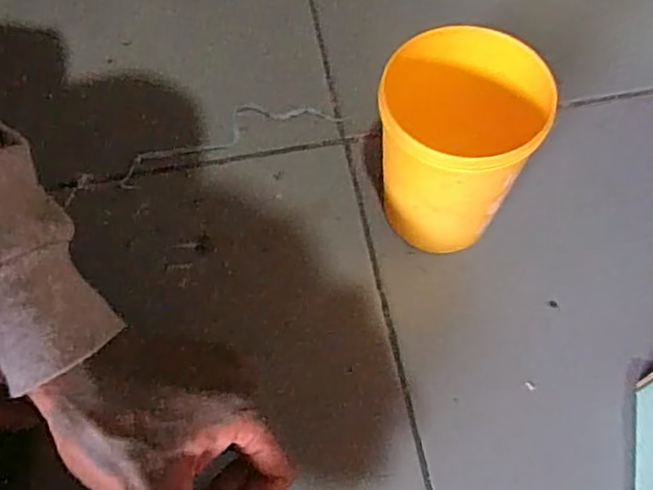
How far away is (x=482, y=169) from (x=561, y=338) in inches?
5.45

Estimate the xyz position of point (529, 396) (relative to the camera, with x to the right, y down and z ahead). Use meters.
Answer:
(0.121, 0.090, 0.372)

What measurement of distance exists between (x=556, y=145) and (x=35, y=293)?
0.345m

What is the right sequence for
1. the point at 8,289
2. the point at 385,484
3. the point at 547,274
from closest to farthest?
the point at 8,289
the point at 385,484
the point at 547,274

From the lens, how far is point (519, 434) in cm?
36.4

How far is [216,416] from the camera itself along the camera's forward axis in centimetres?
27.7

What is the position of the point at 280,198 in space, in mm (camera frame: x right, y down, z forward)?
(-32, -32, 437)

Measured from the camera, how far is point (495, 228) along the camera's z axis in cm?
40.7

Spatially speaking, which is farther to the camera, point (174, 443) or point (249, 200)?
point (249, 200)

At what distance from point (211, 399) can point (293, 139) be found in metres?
0.231

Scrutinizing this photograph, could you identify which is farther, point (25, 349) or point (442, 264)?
point (442, 264)

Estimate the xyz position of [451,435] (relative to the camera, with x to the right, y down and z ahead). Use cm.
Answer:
(7.4, 11.3, 37.1)

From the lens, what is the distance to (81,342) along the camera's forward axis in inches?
10.74

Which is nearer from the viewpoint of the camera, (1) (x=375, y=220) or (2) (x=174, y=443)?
(2) (x=174, y=443)

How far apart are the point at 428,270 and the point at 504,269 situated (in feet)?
0.159

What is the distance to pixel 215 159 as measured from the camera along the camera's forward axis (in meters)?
0.453

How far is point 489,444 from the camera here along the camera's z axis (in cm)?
36.5

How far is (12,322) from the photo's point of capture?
0.259m

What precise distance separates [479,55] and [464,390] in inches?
7.71

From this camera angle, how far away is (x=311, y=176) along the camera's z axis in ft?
1.451

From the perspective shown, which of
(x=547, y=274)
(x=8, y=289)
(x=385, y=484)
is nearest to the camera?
(x=8, y=289)

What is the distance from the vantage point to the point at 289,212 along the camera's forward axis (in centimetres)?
43.3

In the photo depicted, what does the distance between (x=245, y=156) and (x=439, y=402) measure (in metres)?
0.218
